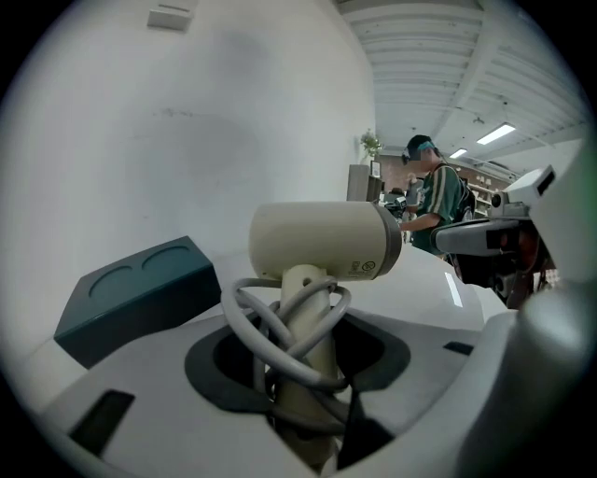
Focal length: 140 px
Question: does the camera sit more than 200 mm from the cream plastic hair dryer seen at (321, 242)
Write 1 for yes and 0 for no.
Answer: 0

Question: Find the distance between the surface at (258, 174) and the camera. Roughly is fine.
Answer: around 35 cm

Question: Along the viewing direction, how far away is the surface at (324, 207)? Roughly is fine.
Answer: around 10 cm

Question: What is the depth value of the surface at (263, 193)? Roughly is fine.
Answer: around 38 cm

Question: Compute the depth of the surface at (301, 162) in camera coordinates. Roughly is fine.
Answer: around 47 cm

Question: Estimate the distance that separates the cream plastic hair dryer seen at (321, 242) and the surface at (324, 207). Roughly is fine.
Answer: around 3 cm

